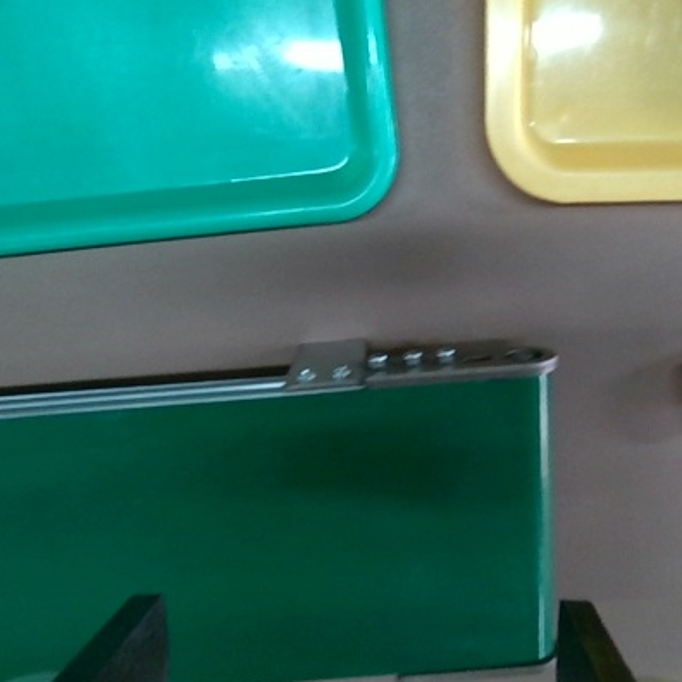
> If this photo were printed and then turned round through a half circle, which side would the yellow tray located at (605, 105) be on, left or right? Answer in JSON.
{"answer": "left"}
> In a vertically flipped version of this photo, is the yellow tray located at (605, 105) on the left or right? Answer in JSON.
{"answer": "right"}
